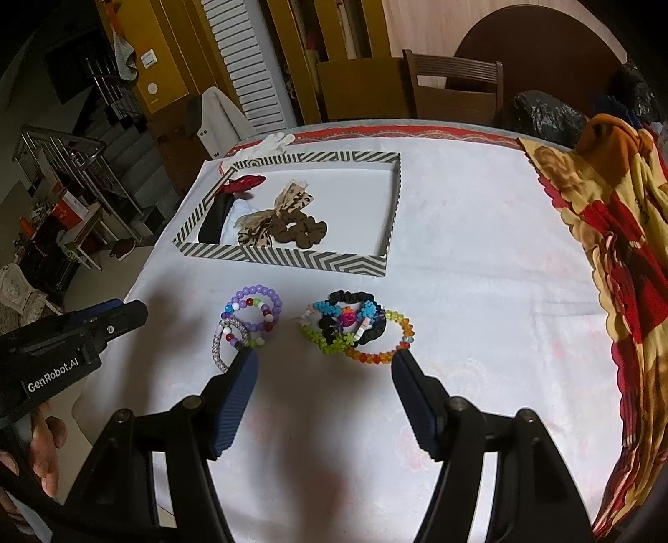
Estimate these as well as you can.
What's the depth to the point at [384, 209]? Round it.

approx. 34 centimeters

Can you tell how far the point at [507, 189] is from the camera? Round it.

approx. 33 centimeters

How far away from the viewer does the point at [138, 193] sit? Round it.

approx. 185 centimeters

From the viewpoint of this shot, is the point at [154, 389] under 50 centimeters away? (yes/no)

yes

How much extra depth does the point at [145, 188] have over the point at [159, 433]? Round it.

approx. 186 centimeters

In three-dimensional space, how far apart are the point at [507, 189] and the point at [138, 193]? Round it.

approx. 266 centimeters

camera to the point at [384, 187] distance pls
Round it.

approx. 37 centimeters

